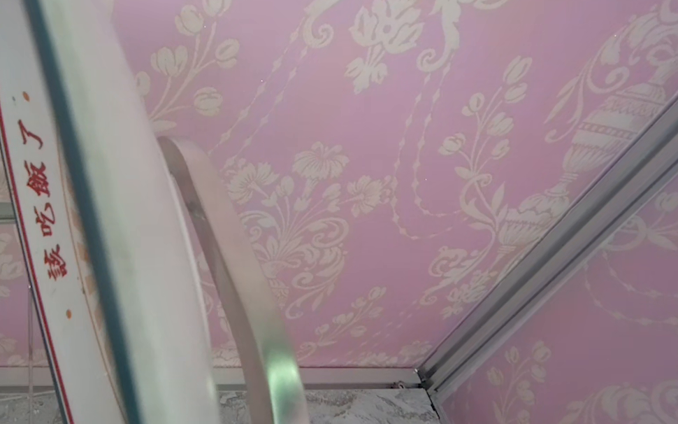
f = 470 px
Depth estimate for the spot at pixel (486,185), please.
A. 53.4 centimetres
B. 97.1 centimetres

A. 53.4 centimetres

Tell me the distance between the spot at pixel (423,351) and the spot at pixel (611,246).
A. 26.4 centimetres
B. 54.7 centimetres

A. 26.4 centimetres

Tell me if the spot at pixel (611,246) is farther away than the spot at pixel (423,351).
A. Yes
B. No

B. No

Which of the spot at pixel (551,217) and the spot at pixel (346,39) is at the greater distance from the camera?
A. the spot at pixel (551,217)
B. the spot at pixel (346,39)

A. the spot at pixel (551,217)

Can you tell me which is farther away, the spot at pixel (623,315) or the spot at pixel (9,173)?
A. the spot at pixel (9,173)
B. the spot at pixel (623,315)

B. the spot at pixel (623,315)

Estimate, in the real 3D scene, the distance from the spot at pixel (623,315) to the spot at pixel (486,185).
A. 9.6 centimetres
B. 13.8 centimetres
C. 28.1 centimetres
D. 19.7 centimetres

D. 19.7 centimetres

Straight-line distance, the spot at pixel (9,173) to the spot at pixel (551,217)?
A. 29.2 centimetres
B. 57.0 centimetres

B. 57.0 centimetres

